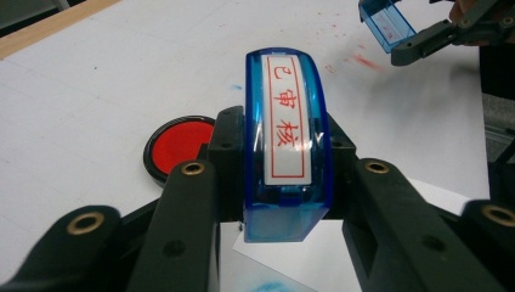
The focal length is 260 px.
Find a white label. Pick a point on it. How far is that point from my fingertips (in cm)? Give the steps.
Where the fingertips would meet: at (269, 134), depth ≈ 10.8 cm
White label: at (284, 104), depth ≈ 7.9 cm
Forward = object depth - fingertip depth = 7.9 - 10.8 = -2.9 cm
Right of the fingertips ≈ 0.3 cm
Down from the fingertips ≈ -0.8 cm
Straight-line distance = sqrt(forward^2 + right^2 + down^2) = sqrt((-2.9)^2 + 0.3^2 + (-0.8)^2) = 3.0 cm
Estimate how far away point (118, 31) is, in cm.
34.6
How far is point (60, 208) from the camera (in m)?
0.184
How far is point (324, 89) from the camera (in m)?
0.269
